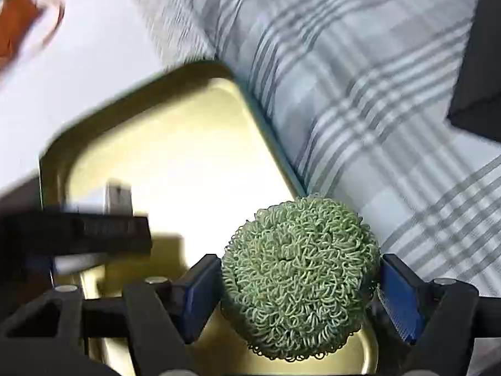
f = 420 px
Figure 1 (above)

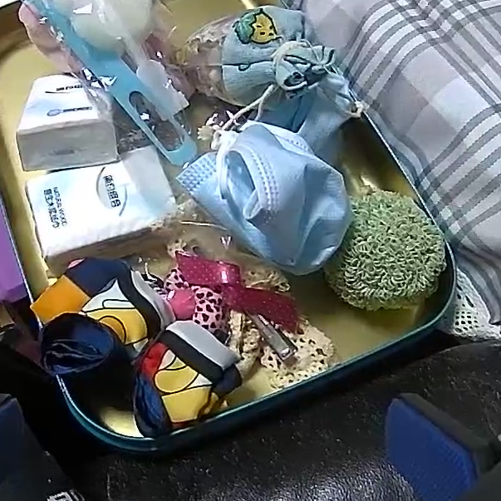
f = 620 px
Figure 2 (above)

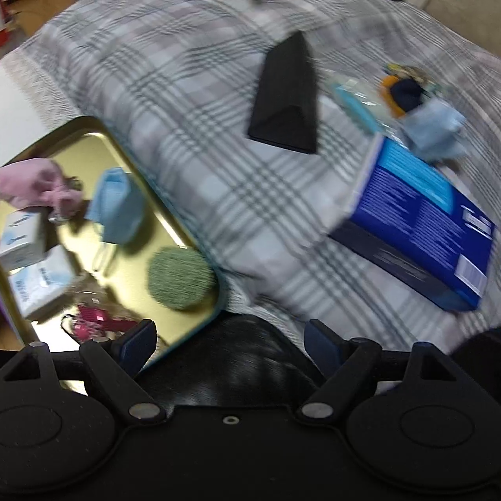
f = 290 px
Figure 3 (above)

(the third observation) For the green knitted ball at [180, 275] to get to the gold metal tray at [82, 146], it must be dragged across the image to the left.
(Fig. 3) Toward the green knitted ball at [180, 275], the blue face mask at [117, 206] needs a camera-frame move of 6.0 cm right, 6.2 cm down and 0.3 cm forward.
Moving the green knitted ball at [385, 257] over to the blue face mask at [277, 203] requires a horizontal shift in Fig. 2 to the left.
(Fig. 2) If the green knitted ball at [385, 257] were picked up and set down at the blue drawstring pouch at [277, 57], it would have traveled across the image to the left.
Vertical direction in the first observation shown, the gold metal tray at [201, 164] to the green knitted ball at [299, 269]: down.
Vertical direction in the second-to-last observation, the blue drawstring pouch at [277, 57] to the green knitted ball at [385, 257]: down.
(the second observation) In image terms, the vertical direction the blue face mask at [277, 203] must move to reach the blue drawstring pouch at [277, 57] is up.
